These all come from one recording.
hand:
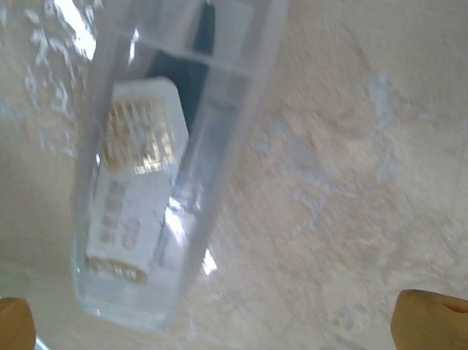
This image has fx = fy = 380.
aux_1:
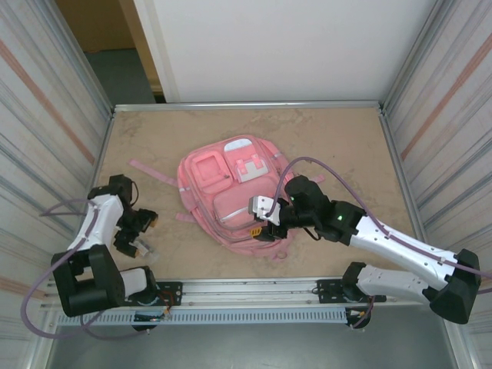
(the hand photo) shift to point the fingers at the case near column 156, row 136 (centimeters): 1 left and 3 up
